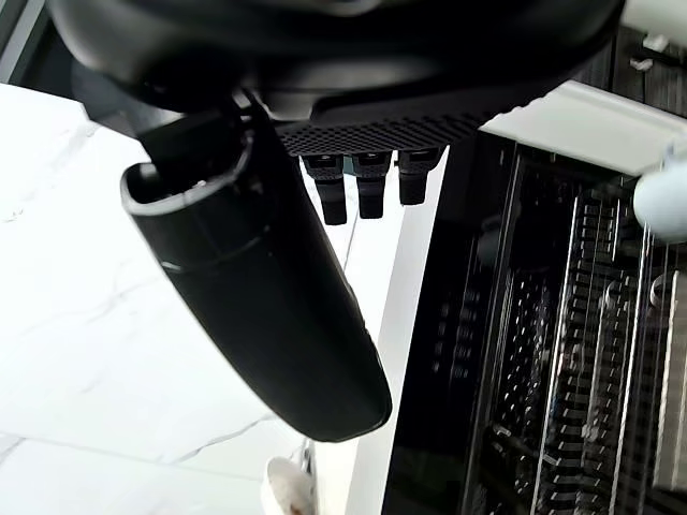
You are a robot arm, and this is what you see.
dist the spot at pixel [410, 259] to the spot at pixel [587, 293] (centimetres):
27.0
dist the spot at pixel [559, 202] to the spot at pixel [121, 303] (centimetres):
85.9
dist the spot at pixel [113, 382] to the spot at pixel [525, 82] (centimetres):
88.7
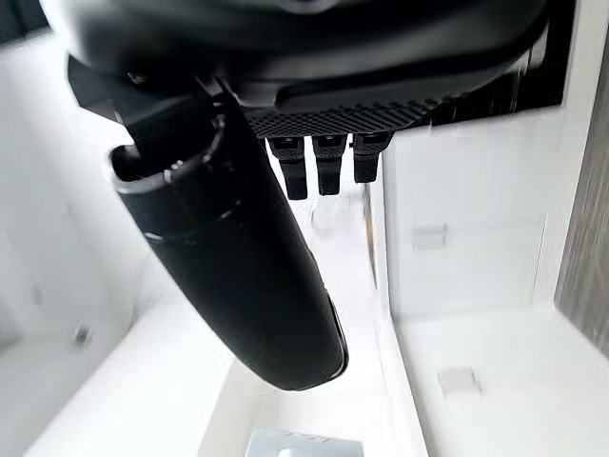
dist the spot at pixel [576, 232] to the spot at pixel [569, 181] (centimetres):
22.1
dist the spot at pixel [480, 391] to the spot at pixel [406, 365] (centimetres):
25.8
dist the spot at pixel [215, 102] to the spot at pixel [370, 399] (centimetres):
123.0
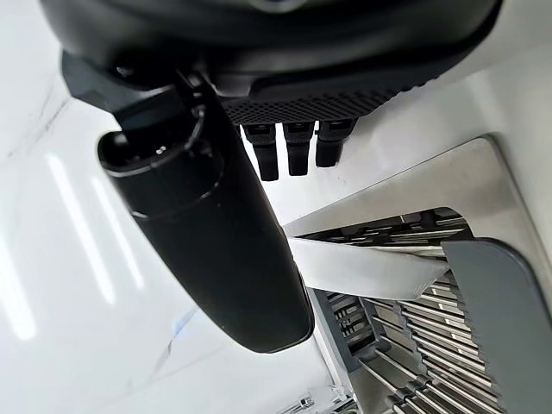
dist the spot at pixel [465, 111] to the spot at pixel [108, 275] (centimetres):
59.0
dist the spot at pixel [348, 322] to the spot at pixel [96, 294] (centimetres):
46.7
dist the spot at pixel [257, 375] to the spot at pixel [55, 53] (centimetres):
78.8
